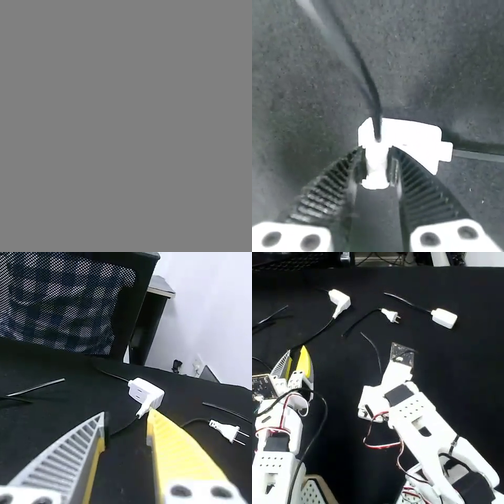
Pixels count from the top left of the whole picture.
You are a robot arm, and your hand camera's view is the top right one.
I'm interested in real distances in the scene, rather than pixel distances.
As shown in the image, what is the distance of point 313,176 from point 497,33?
6.16 inches

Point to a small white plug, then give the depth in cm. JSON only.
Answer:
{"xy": [375, 157], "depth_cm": 12.5}

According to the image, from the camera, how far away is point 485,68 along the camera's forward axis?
0.128 metres

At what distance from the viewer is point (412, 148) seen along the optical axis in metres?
0.140

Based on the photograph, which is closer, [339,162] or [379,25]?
[339,162]

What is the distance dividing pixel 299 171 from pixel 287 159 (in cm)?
1.3

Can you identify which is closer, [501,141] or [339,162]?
[339,162]

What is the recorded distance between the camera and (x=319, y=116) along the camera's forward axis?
0.170 meters

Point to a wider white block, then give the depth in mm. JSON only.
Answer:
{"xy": [409, 141], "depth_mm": 140}

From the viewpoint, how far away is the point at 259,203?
0.214 meters

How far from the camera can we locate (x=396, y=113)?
0.498 ft

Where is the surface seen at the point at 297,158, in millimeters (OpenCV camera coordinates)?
(-62, 25, 187)

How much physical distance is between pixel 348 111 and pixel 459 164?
3.15 inches

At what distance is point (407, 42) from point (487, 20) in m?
0.043

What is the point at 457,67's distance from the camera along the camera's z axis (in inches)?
5.19

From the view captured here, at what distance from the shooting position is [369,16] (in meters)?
0.139

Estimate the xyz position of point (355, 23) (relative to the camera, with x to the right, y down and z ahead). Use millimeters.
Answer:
(-14, -61, 143)

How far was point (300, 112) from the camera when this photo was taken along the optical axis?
17.4 centimetres

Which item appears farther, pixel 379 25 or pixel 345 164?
pixel 379 25
